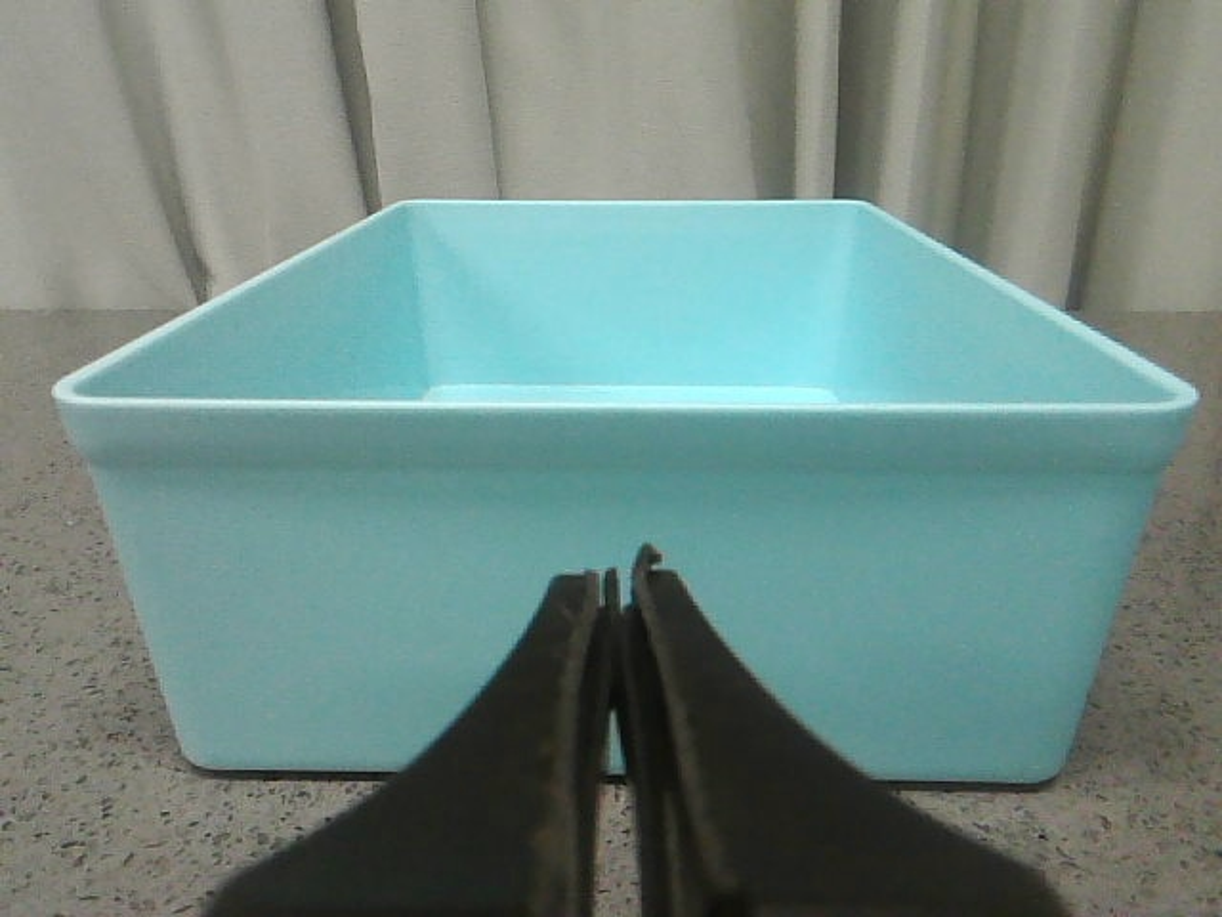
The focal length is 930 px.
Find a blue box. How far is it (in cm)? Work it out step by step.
Location: (892, 467)
Edge pixels: (94, 478), (1152, 495)
Span in the image = √((1152 − 94)² + (495 − 478)²) = 1058 px
True span ≈ 21.8 cm
Depth = focal length × true span ÷ span in the image = 930 × 21.8 ÷ 1058 = 19.2 cm
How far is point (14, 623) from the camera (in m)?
0.30
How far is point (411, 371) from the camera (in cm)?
46.9
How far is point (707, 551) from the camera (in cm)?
20.0
